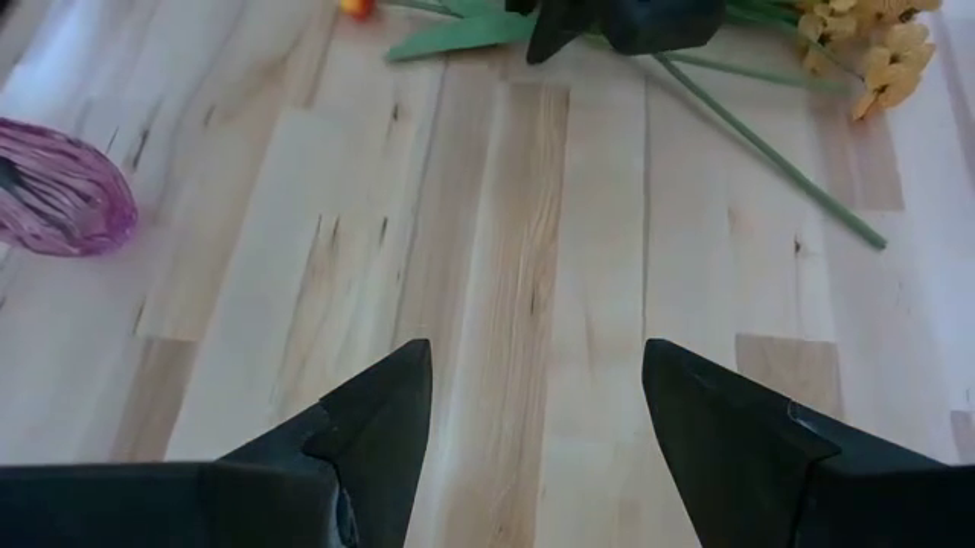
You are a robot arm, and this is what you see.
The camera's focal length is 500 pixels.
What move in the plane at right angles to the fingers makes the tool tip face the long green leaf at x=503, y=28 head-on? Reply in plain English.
Lining the jaws up with the long green leaf at x=503, y=28 requires a translation of 4 mm to the left and 98 mm up.

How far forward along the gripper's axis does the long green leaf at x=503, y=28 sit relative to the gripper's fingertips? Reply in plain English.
The axial distance from the jaws to the long green leaf at x=503, y=28 is 244 mm.

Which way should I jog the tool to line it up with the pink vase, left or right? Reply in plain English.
The pink vase lies to the gripper's left.

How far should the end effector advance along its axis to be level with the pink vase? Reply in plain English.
The along-axis distance from the fingertips to the pink vase works out to 132 mm.

